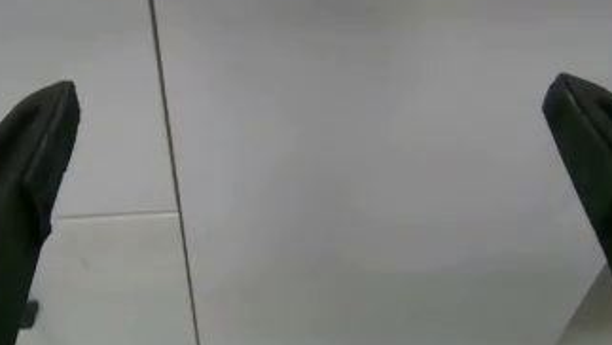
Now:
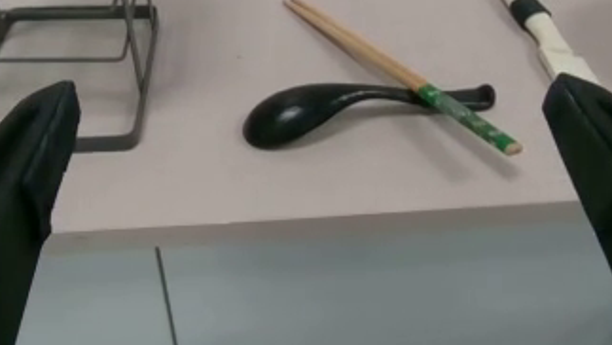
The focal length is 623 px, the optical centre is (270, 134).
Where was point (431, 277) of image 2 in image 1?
[436, 33]
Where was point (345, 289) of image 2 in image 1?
[347, 45]
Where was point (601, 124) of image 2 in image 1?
on the gripper
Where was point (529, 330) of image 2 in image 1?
[538, 122]
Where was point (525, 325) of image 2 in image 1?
[534, 113]
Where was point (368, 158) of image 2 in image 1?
out of view
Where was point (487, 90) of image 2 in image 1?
out of view
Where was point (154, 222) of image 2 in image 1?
out of view
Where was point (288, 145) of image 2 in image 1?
out of view
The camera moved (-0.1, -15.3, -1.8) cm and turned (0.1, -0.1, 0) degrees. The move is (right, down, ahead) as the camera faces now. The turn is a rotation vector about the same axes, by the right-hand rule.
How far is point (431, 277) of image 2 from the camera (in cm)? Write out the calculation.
Same point in image 1: (436, 33)
Lens distortion: small
With the camera's turn undone = (436, 33) rotated by (-0.1, 0.1, 0) degrees = (437, 34)
Shift in y = 34 - 277 = -243 px
Pixels from centre = 34 - 134 = -100 px
Depth = (focal length * move down - pixels from centre * move ahead) / shift = (623 * (-15.3) - (-100) * (-1.8)) / (-243) = (-9531.9 - 180) / (-243) = -9711.9 / (-243) = 40.0 cm
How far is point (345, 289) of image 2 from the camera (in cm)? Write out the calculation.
Same point in image 1: (347, 45)
Lens distortion: small
With the camera's turn undone = (347, 45) rotated by (-0.1, 0.1, 0) degrees = (348, 46)
Shift in y = 46 - 289 = -243 px
Pixels from centre = 46 - 134 = -88 px
Depth = (focal length * move down - pixels from centre * move ahead) / shift = (623 * (-15.3) - (-88) * (-1.8)) / (-243) = (-9531.9 - 158.4) / (-243) = -9690.3 / (-243) = 39.9 cm
